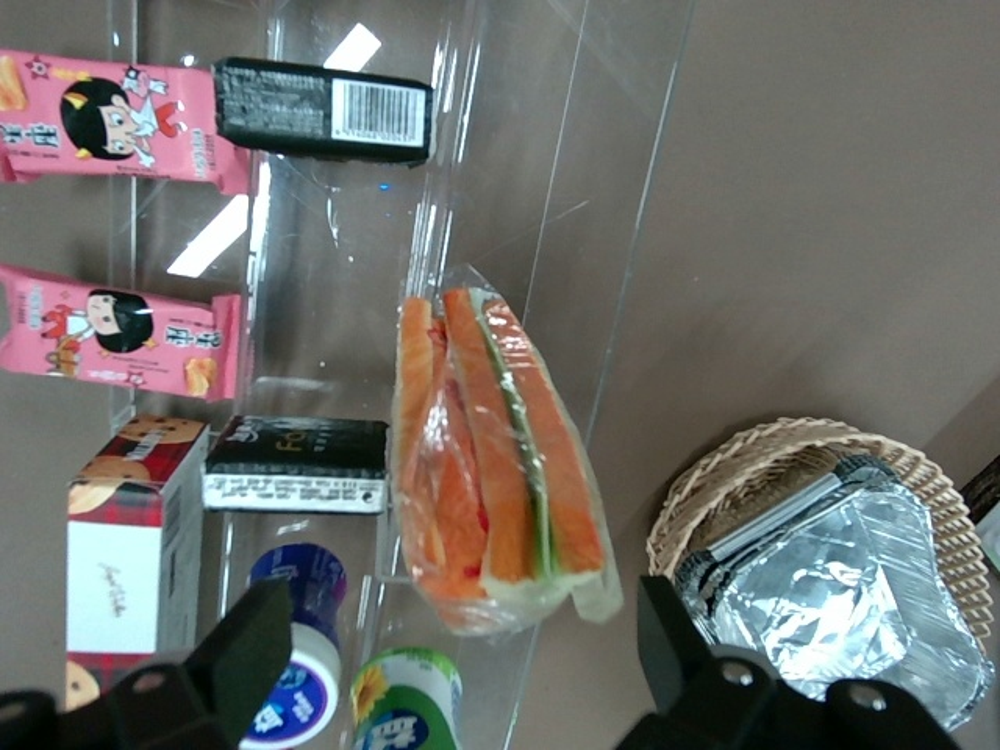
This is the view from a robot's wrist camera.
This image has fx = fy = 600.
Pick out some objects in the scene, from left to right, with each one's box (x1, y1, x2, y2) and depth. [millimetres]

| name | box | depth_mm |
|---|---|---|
| pink snack package | [0, 50, 250, 195] | 262 |
| pink snack package | [0, 264, 241, 402] | 289 |
| orange sandwich bread package | [66, 416, 208, 708] | 279 |
| clear acrylic shelf | [109, 0, 692, 750] | 354 |
| black small box | [203, 416, 388, 514] | 250 |
| black small box | [212, 58, 433, 166] | 207 |
| blue white plastic bottle | [241, 544, 347, 750] | 252 |
| green white container | [350, 648, 462, 750] | 249 |
| orange sandwich bread package | [391, 284, 622, 634] | 155 |
| wicker basket | [647, 419, 992, 644] | 372 |
| silver foil bag | [675, 456, 995, 730] | 427 |

